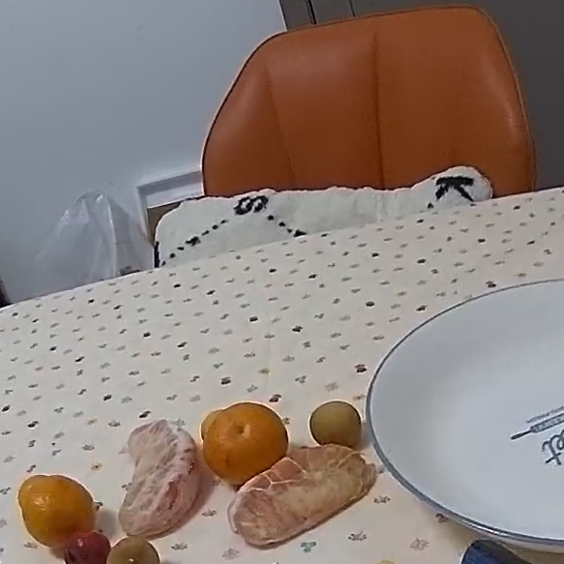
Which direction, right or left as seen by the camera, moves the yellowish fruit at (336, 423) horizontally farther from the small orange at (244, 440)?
right
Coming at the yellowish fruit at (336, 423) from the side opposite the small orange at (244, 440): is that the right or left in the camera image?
right
